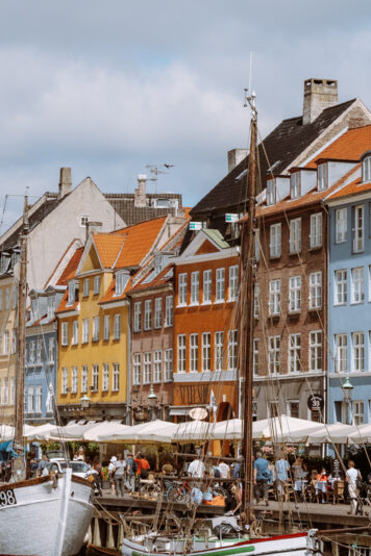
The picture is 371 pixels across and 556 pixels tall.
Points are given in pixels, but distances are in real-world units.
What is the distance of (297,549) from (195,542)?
429 cm

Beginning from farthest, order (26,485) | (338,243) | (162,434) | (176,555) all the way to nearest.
(338,243) > (162,434) > (26,485) > (176,555)

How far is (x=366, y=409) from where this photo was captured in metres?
66.9

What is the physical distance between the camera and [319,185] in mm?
73864

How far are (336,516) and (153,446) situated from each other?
108ft

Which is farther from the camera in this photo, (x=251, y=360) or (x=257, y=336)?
(x=257, y=336)

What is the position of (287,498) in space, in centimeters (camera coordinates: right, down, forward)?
(258, 560, 4023)

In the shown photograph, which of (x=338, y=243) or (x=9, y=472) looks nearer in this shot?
(x=9, y=472)

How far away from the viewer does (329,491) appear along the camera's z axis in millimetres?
55073

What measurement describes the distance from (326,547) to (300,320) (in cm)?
3166

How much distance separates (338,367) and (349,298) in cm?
305

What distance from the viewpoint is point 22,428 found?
2214 inches

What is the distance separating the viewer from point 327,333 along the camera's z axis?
70242 millimetres

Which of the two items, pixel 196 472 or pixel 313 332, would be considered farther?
pixel 313 332

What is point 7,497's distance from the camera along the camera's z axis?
163 feet

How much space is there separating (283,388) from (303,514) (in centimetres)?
2769

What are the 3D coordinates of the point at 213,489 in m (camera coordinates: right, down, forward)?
(0.88, 6.79, 50.72)

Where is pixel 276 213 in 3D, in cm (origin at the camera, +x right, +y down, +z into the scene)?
(440, -309, 7645)

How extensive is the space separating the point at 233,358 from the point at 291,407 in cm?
544

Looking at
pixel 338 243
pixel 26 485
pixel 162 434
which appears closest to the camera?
pixel 26 485

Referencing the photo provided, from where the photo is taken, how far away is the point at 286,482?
45472mm

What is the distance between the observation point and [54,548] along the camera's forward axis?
49528 millimetres

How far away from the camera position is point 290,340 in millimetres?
73573
